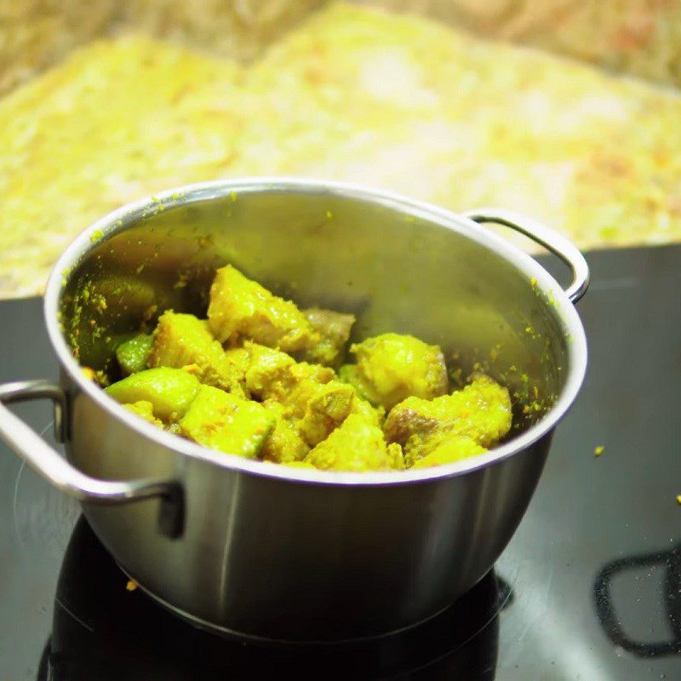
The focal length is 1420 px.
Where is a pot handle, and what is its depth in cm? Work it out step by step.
Pixel: (545, 242)
Endpoints: (485, 208), (587, 277)
Apparent span = √((587 - 485)² + (277 - 208)²) = 123 px
Physical span ≈ 5.3 cm
Depth = focal length × physical span / apparent span = 1420 × 5.3 / 123 = 61.2 cm
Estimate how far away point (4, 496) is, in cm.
58.4
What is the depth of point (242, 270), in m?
0.641
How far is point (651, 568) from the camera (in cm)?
58.6
